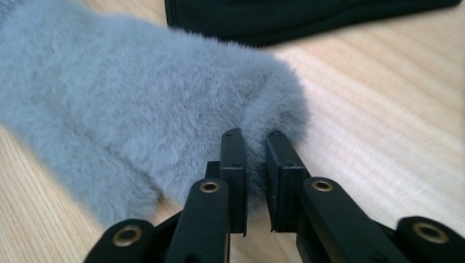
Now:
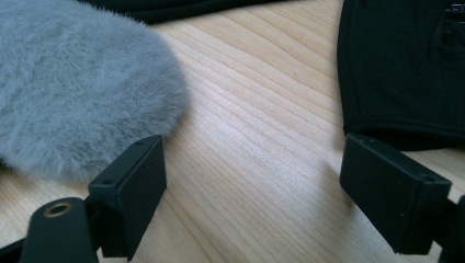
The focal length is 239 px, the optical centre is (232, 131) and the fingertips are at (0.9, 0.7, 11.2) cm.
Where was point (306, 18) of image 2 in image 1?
[434, 37]
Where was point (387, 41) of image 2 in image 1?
out of view
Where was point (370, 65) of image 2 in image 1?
out of view
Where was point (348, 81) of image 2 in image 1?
out of view
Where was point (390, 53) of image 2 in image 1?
out of view
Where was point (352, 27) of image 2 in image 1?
out of view
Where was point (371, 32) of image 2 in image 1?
out of view
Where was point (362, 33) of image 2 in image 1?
out of view
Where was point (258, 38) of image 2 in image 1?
[377, 66]
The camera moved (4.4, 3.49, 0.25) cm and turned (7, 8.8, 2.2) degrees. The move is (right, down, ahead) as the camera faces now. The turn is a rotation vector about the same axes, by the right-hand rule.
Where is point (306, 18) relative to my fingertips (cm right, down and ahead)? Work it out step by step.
In image 1: (434, 37)
Lens distortion: small
With the camera's turn undone = (434, 37) rotated by (-7, -8.8, -2.2) degrees = (369, 71)
Shift in x = 369 − 306 = 63 px
Pixels from centre = 369 − 232 = 137 px
Depth = (focal length × move right − pixels from centre × move ahead) / shift = (239 × 4.4 − 137 × 0.25) / 63 = (1051.6 − 34.25) / 63 = 1017.35 / 63 = 16.1 cm
Right of the camera = (x − centre x) × depth / focal length = (306 − 232) × 16.1 / 239 = 5.0 cm
Down from the camera = (y − centre y) × depth / focal length = (18 − 131) × 16.1 / 239 = -7.6 cm
Offset = (right, down, depth) − fingertips = (5.0, -7.6, 16.1) − (0.9, 0.7, 11.2) = (4.1, -8.3, 4.9) cm
Between the fingers? no
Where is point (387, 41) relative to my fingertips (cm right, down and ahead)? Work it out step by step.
In image 1: out of view, so can't triangulate
Estimated depth ≈ 12.6 cm
Right of the camera = (x − centre x) × depth / focal length = (387 − 232) × 12.6 / 239 = 8.2 cm
Down from the camera = (y − centre y) × depth / focal length = (41 − 131) × 12.6 / 239 = -4.7 cm
Offset = (right, down, depth) − fingertips = (8.2, -4.7, 12.6) − (0.9, 0.7, 11.2) = (7.3, -5.4, 1.4) cm
Between the fingers? no
